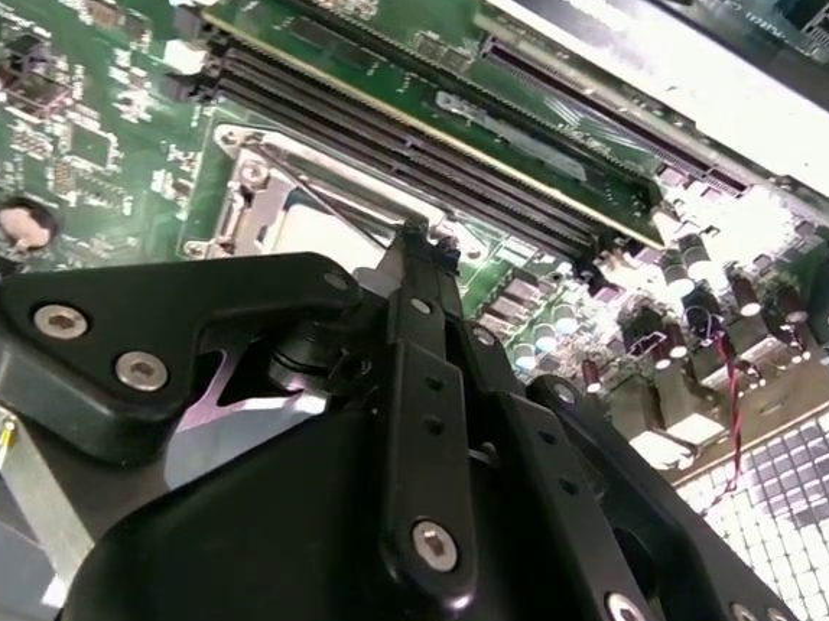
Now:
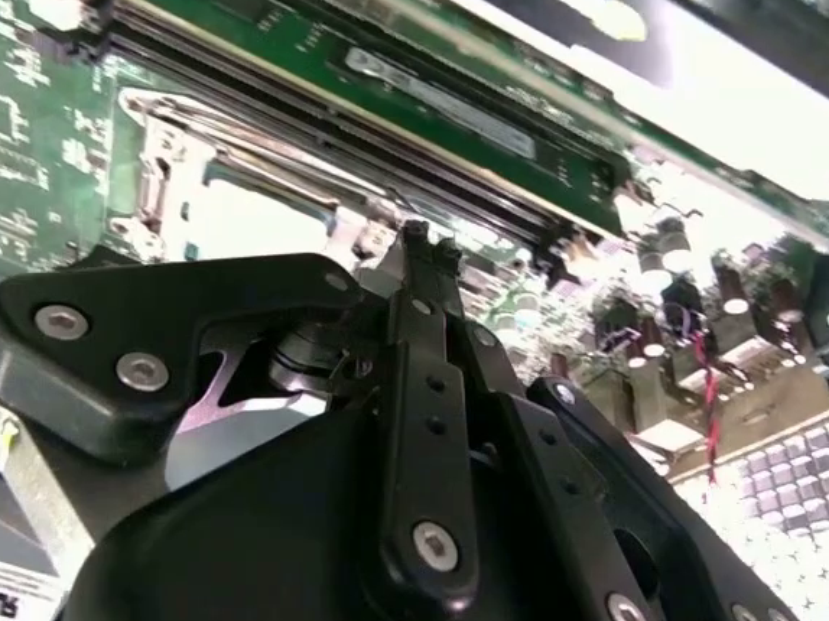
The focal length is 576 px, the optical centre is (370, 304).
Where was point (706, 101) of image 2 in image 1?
[762, 126]
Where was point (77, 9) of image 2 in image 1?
[202, 58]
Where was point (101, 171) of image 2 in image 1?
[185, 197]
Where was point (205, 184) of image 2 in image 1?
[285, 209]
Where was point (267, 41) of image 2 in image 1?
[372, 83]
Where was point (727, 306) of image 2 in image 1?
[743, 310]
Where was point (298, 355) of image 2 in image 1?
moved
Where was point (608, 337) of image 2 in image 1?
[637, 341]
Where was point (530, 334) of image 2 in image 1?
[564, 342]
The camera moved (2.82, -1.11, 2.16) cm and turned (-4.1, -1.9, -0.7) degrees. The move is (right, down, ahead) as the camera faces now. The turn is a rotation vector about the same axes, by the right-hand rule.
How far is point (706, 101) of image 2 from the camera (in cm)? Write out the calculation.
In image 1: (762, 126)
Lens distortion: small
With the camera's turn undone = (762, 126) rotated by (4.1, 1.9, 0.7) degrees = (804, 80)
Disparity in x = 804 − 706 = 98 px
Pixels from centre = 804 − 370 = 434 px
Depth = (focal length × move right − pixels from centre × move ahead) / disparity = (576 × 2.82 − 434 × 2.16) / 98 = (1624.32 − 937.44) / 98 = 686.88 / 98 = 7.0 cm
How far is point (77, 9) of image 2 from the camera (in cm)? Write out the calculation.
In image 1: (202, 58)
Lens distortion: small
With the camera's turn undone = (202, 58) rotated by (4.1, 1.9, 0.7) degrees = (221, 8)
Disparity in x = 221 − 77 = 144 px
Pixels from centre = 221 − 370 = -149 px
Depth = (focal length × move right − pixels from centre × move ahead) / disparity = (576 × 2.82 − (-149) × 2.16) / 144 = (1624.32 − (-321.84)) / 144 = 1946.16 / 144 = 13.5 cm
